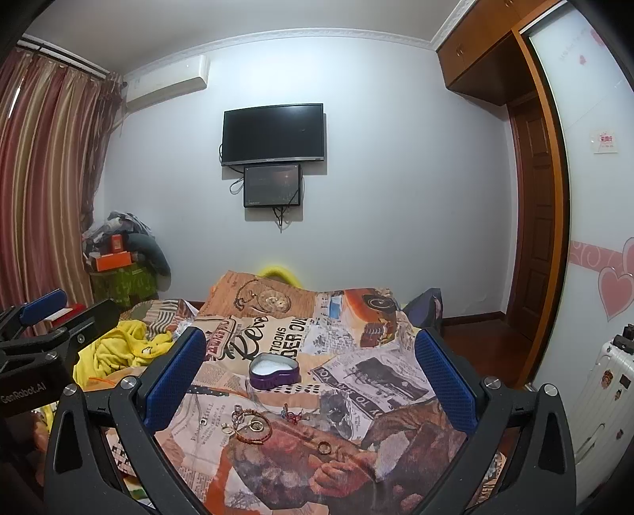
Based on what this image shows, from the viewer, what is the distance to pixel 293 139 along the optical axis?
152.4 centimetres

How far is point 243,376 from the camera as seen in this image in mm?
456

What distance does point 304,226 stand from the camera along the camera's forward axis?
1706 mm

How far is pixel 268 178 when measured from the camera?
62.17 inches

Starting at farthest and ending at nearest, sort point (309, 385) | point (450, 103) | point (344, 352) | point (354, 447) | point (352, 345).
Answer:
point (450, 103) → point (352, 345) → point (344, 352) → point (309, 385) → point (354, 447)

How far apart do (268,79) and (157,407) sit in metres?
2.066

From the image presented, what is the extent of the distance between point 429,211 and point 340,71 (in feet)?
4.247

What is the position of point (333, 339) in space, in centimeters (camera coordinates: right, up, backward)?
(6.3, -20.5, -62.3)

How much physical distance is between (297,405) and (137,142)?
2.345m

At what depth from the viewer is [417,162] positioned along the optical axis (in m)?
1.582

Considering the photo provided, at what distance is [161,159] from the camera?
5.318 feet

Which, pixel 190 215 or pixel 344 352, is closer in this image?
pixel 344 352

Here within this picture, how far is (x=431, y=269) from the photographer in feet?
5.700

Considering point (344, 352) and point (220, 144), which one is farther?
point (220, 144)

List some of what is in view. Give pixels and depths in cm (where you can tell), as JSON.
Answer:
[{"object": "yellow garment", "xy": [119, 349], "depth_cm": 55.5}, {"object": "white suitcase", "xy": [606, 400]}, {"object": "newspaper-print bedspread", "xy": [396, 380], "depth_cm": 41.9}, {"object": "red charm", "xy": [291, 416], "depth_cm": 33.6}, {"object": "gold ring", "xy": [324, 448]}, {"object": "purple heart-shaped tin", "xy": [274, 371], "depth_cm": 42.8}]

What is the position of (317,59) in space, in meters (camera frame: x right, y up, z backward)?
(0.066, 1.600, -1.444)

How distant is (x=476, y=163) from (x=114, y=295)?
2.997m

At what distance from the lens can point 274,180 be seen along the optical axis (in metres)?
1.579
